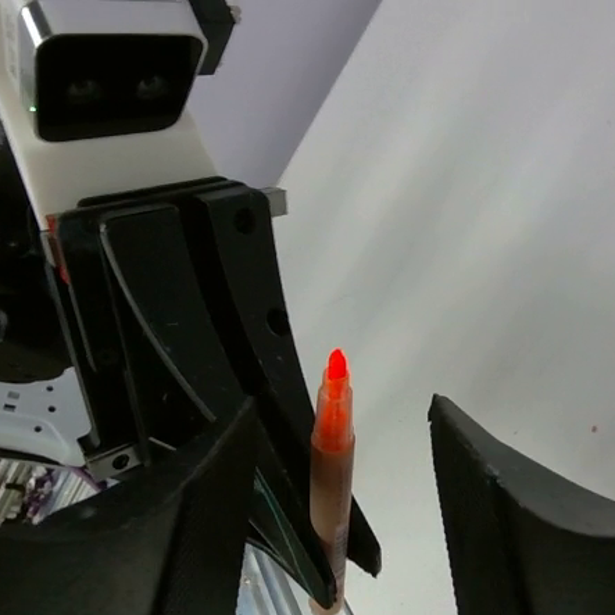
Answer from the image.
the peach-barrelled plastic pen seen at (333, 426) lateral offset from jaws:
0.2cm to the left
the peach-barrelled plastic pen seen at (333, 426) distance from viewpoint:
12.3cm
